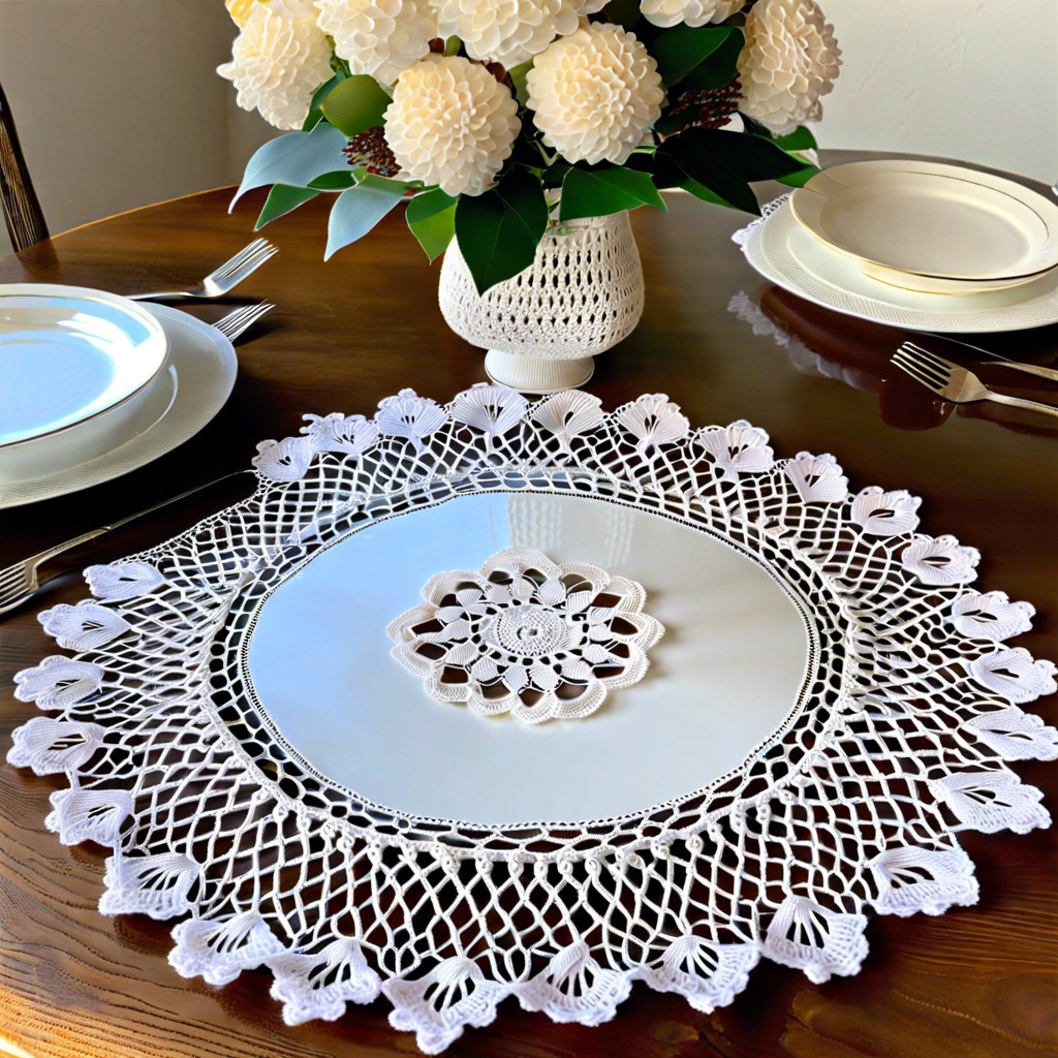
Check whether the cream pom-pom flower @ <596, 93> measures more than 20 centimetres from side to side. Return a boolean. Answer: False
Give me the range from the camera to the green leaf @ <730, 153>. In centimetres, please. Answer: 110.4 centimetres
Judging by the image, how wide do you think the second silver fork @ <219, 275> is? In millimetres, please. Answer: 23 millimetres
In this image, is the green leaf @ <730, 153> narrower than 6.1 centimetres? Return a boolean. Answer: True
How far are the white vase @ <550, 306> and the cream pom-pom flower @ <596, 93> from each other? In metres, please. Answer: 0.216 metres
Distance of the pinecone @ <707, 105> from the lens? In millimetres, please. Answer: 1089 millimetres
